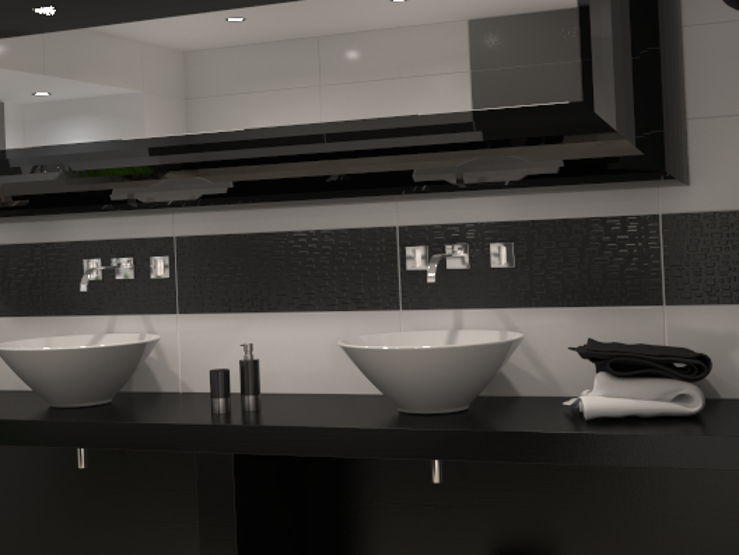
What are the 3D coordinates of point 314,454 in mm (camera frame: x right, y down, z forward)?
(-156, 497, 3519)

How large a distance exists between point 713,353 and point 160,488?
6.21 ft

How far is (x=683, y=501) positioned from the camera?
360 cm

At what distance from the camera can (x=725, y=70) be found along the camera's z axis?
367cm

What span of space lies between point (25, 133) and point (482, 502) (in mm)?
2026

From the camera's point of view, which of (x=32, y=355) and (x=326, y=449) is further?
(x=32, y=355)

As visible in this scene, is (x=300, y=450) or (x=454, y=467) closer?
(x=300, y=450)

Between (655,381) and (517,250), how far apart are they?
726 millimetres

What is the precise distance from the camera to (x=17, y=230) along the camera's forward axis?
185 inches

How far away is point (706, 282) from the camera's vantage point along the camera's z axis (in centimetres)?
372

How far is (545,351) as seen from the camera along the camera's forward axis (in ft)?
12.9

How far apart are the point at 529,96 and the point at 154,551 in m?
2.02

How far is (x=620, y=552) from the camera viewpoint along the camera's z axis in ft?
12.1

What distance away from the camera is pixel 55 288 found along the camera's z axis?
15.2 ft

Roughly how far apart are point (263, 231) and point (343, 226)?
0.30m

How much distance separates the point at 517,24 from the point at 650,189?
2.13 ft

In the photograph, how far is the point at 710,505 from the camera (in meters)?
3.57

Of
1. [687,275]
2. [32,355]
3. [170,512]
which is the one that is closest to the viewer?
[687,275]

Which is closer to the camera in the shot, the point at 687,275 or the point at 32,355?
the point at 687,275

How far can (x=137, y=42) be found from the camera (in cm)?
415

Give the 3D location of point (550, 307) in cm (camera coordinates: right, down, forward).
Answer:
(57, 9, 391)

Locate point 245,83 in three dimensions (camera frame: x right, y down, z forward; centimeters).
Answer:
(-40, -63, 400)

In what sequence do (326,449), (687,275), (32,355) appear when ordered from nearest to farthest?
(326,449) → (687,275) → (32,355)
